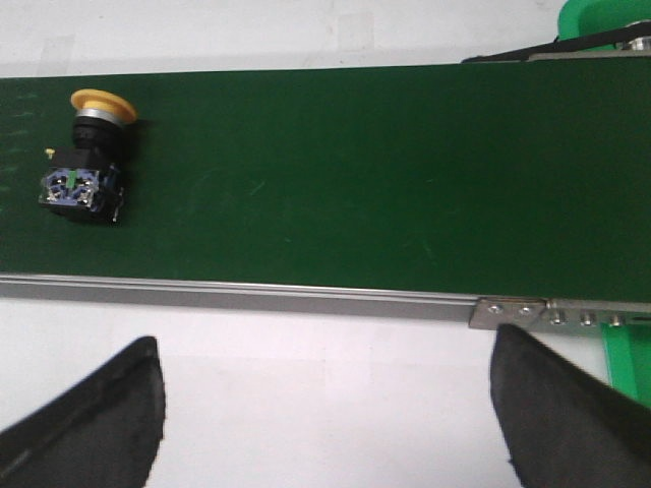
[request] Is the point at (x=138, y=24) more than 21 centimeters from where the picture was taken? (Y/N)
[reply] Y
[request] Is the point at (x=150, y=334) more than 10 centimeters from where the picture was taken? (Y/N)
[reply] Y
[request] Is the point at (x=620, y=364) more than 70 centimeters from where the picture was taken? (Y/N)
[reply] N
